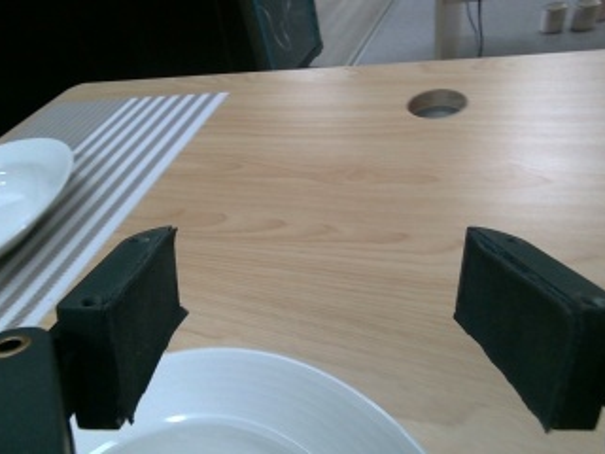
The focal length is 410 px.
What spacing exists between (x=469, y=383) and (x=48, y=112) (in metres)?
0.62

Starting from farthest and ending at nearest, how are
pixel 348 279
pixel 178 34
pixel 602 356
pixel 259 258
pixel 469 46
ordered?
pixel 469 46, pixel 178 34, pixel 259 258, pixel 348 279, pixel 602 356

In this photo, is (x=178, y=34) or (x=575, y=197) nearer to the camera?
(x=575, y=197)

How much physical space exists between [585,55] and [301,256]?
0.31m

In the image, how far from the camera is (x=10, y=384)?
0.05 m

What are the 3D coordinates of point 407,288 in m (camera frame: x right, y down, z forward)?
(0.059, 0.035, 0.235)

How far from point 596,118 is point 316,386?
11.33 inches

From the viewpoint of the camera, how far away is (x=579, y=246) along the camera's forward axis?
0.745 feet

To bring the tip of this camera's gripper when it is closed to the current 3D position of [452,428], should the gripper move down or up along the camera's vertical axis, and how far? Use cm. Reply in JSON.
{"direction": "down", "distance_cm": 7.9}

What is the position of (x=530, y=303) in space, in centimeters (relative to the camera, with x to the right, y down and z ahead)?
(4.1, 1.4, 7.5)

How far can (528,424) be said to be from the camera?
17.5 centimetres

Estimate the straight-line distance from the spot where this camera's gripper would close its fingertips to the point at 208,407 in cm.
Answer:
8.3

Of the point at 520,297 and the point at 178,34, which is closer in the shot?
the point at 520,297

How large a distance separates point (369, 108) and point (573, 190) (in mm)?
180

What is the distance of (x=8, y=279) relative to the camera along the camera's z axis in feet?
1.02

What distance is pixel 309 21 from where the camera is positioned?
1927 millimetres

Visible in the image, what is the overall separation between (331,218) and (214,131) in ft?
0.62

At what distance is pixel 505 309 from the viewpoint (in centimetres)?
8.2

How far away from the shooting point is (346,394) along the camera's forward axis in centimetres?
14.3

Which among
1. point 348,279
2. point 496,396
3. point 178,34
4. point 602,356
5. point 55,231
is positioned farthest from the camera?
point 178,34

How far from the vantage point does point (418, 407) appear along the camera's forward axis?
0.618 ft

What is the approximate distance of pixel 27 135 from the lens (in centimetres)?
51.7

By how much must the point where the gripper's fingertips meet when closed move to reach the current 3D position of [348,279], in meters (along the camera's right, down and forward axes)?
(0.023, 0.022, 0.134)

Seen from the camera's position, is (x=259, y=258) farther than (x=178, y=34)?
No

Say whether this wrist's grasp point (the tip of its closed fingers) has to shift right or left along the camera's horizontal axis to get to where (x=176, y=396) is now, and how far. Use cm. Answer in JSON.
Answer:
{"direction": "left", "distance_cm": 5.3}

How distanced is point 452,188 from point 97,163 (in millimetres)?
344

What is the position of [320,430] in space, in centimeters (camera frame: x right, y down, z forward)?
(0.6, 6.9, 13.9)
